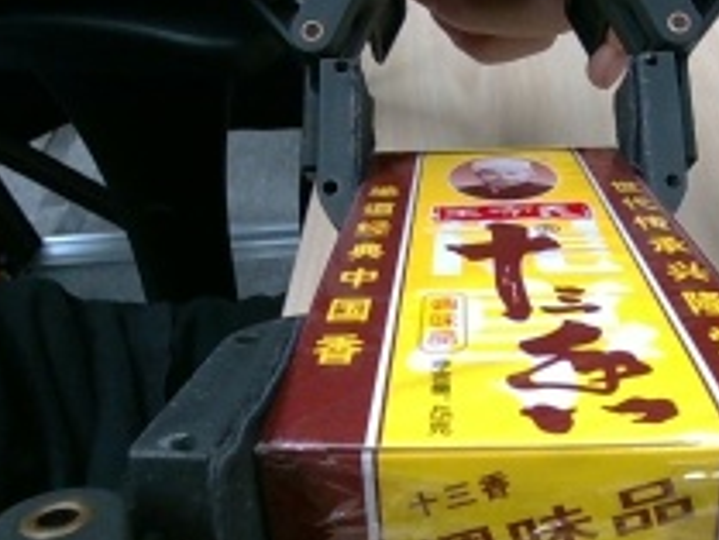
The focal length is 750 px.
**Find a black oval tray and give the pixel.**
This image doesn't seem to have a black oval tray in it.

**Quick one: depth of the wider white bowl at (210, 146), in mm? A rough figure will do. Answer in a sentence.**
This photo doesn't show any wider white bowl.

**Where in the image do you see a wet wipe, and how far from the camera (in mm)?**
I don't see any wet wipe in this image.

**Camera-to-box at (534, 404) range, in mm? A rough figure will do. Answer in a sentence.**
The photo places the box at (534, 404) at a depth of 77 mm.

